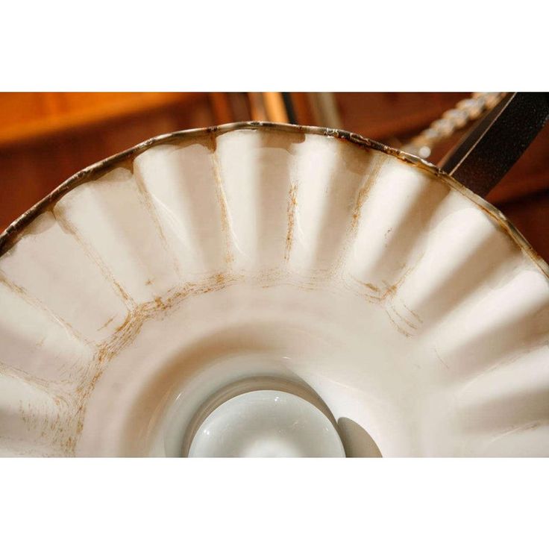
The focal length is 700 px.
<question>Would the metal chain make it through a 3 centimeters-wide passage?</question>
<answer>yes</answer>
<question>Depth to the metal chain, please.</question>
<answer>50 centimeters</answer>
